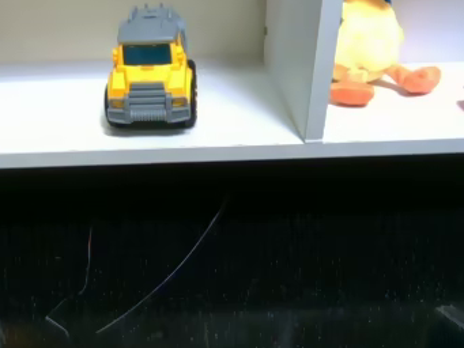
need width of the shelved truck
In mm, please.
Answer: Approximately 53 mm
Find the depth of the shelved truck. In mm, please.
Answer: Approximately 289 mm
